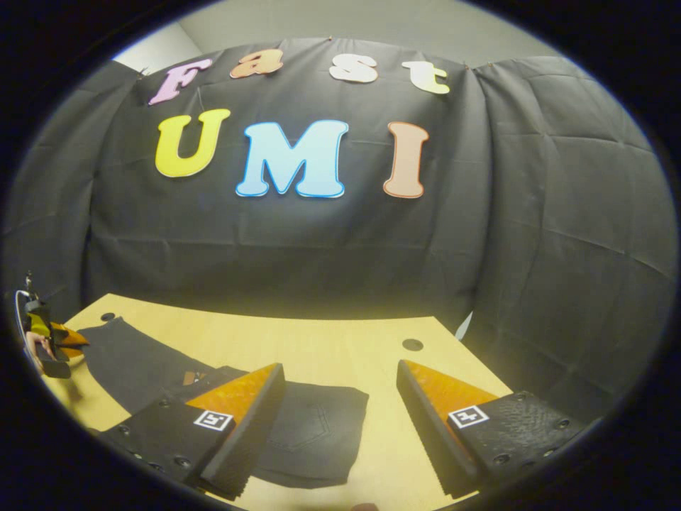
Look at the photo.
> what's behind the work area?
Dark curtain-like sheets hang behind it, with big colorful letters on them.
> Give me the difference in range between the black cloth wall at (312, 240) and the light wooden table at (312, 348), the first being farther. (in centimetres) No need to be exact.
25
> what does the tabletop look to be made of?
It looks like light wood or a wood-effect laminate.
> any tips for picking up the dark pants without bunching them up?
Pinch them at an edge like the waistband or a hem, then lift slowly so the fabric stays flat.
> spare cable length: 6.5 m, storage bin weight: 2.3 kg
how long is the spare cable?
The spare cable is 6.5 m long.
